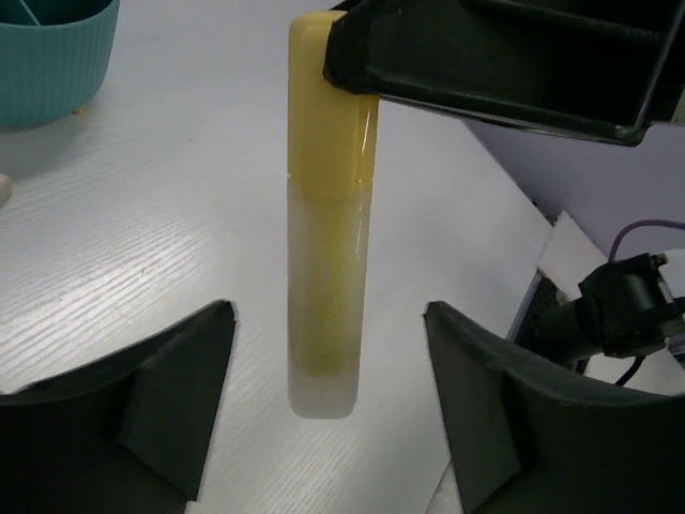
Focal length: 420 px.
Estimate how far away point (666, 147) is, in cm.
57.0
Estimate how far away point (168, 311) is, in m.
0.279
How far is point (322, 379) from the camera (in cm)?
12.6
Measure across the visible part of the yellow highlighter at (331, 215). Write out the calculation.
Actual span ~ 2.1 cm
Endpoints: (288, 215), (368, 215)
Span in the image = 368 - 288 = 80 px
